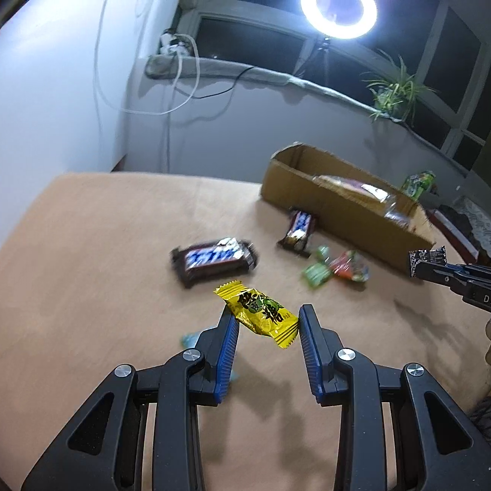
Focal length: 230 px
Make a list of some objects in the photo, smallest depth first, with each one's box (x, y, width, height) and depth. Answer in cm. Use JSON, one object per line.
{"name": "cardboard box", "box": [261, 143, 173, 131], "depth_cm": 28.9}
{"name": "clear plastic bag", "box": [313, 175, 83, 40], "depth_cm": 31.7}
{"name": "green potted plant", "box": [364, 50, 71, 73], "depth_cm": 56.3}
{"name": "green snack bag", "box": [400, 171, 36, 29], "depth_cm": 83.6}

